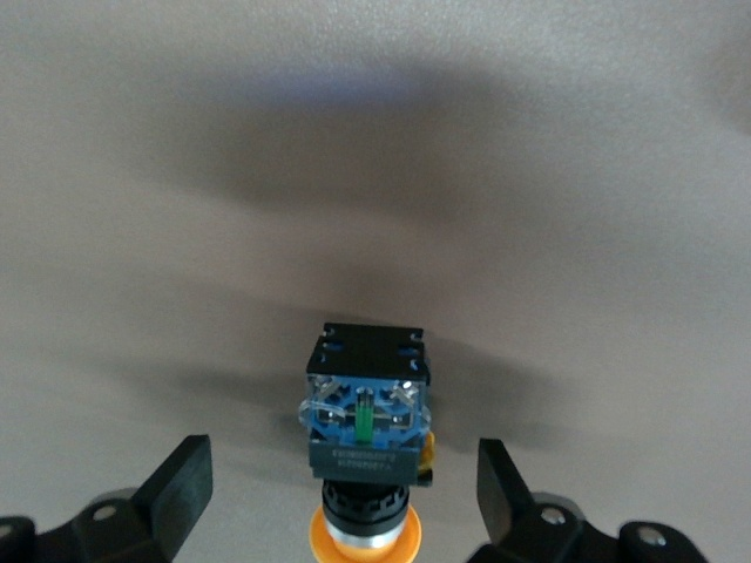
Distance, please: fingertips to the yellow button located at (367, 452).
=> 36 mm
